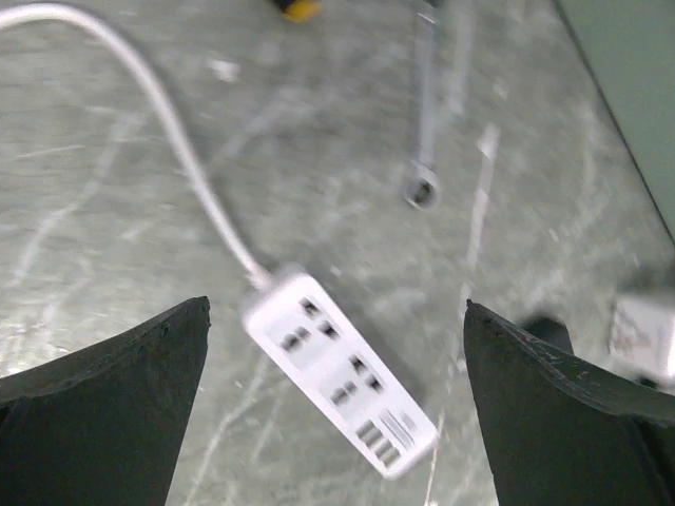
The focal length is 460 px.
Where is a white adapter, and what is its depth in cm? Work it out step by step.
Location: (297, 324)
Edges: (311, 399), (369, 345)
Size in pixels = √((369 - 311)² + (399 - 345)²) = 79 px
Physical size ≈ 4.8 cm
Depth = focal length · physical size / size in pixels = 460 · 4.8 / 79 = 27.9 cm
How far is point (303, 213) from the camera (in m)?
0.282
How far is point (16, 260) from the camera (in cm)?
23.8
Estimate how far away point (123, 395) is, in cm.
9.4
